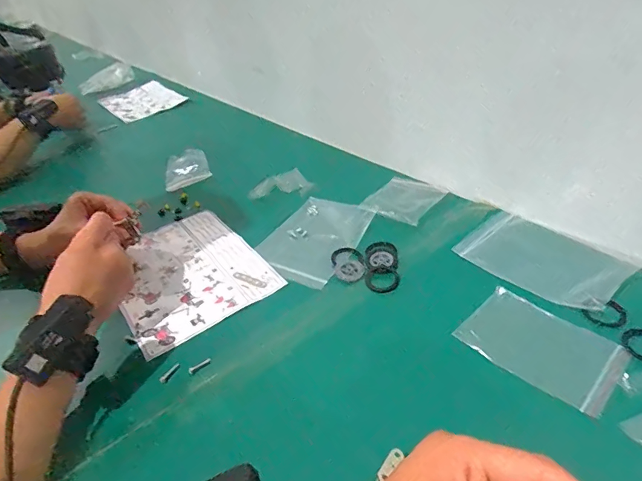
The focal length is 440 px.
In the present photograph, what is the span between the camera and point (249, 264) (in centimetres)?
53.4

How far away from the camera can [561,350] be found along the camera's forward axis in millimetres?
391

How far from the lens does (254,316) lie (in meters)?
0.466

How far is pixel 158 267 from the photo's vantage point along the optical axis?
21.96 inches

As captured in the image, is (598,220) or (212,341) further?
(598,220)

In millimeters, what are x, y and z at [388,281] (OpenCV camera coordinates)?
(77, 47, 498)

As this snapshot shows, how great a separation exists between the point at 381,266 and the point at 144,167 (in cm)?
84.7

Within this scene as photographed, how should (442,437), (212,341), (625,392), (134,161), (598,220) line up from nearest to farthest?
(442,437) → (625,392) → (212,341) → (598,220) → (134,161)

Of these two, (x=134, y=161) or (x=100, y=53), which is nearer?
(x=134, y=161)

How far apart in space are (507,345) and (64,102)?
0.908 metres

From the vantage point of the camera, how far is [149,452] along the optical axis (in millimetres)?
369

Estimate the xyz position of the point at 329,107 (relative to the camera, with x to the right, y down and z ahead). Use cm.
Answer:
(2.0, -32.0, 105.5)

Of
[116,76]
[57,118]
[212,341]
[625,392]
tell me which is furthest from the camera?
[116,76]

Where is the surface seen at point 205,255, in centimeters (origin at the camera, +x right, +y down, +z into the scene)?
(-14.9, 1.9, 56.4)

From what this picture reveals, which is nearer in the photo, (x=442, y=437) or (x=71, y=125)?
(x=442, y=437)

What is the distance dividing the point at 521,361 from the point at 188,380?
306 millimetres

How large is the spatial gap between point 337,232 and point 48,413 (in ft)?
1.182

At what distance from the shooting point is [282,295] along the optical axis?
1.604 ft

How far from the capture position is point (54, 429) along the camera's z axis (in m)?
0.349

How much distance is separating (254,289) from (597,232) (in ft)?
1.328

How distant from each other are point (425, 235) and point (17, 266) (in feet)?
1.765

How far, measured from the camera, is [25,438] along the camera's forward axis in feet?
1.111

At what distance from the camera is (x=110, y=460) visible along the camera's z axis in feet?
1.180
